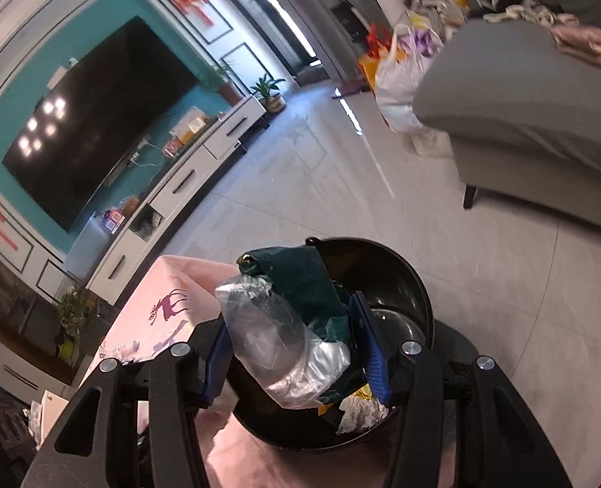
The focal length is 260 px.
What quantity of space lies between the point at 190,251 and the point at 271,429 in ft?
4.842

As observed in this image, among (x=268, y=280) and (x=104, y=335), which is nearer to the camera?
(x=268, y=280)

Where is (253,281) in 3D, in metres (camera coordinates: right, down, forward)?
(-0.017, 0.014, 0.093)

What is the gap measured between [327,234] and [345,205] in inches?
5.55

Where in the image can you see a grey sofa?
[535, 106]

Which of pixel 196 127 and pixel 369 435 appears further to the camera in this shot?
pixel 196 127

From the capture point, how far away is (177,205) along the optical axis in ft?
5.898

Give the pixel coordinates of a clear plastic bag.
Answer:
[272,339]

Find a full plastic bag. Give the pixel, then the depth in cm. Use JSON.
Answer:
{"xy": [400, 72], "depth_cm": 62.3}

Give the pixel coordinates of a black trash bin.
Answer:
[408, 284]

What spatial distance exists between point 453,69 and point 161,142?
208.9cm

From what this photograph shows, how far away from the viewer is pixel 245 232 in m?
1.274

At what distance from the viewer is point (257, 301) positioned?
91mm

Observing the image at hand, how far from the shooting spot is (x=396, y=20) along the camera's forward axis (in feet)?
3.140

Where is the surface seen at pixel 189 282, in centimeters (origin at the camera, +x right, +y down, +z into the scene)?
(-24.0, 8.6, 53.1)

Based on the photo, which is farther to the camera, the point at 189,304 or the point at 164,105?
the point at 164,105

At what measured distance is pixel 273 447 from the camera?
0.182m

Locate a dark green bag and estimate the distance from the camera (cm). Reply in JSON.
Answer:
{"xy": [306, 280], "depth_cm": 10.0}

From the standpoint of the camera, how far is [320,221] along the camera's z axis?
3.272 feet

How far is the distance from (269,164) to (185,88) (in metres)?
1.123

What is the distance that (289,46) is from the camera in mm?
2173

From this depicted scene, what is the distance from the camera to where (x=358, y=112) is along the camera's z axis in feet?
4.534
